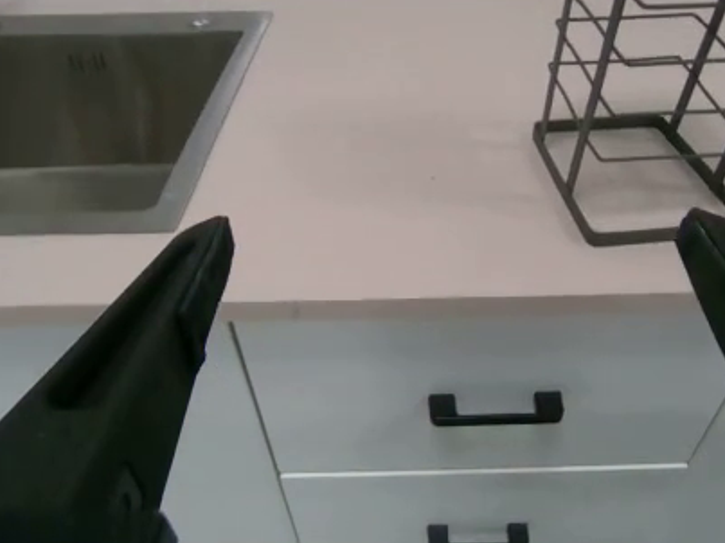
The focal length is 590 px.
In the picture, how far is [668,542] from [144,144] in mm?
767

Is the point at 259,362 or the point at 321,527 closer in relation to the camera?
the point at 259,362

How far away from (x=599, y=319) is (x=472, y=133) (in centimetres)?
19.7

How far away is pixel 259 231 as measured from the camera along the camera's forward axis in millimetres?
405

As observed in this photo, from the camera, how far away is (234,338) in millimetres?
402

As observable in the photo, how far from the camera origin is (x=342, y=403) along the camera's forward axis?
44.9 cm

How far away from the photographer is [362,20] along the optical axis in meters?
0.698

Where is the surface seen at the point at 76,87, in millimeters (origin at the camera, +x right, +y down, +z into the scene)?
(-335, -218, 725)

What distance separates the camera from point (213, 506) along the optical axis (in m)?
0.573

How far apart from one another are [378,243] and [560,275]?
0.389 ft

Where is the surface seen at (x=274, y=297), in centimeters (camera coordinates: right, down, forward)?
(-5.1, 1.6, 35.7)

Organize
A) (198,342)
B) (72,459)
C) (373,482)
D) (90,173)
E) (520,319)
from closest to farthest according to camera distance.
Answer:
1. (72,459)
2. (198,342)
3. (520,319)
4. (373,482)
5. (90,173)

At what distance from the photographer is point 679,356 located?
0.395m

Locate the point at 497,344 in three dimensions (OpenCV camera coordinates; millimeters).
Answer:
(93, 50, 395)

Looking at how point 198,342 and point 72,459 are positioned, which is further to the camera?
point 198,342

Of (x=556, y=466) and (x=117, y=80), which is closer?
(x=556, y=466)

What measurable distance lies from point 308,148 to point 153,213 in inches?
5.19

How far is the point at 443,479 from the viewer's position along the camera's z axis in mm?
526

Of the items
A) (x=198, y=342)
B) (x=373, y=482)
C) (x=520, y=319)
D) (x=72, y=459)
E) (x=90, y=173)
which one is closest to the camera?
(x=72, y=459)

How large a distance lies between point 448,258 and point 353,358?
0.100 metres

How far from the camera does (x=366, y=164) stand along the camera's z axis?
0.461 meters

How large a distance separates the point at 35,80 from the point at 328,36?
1.153 ft

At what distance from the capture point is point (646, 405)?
17.26 inches
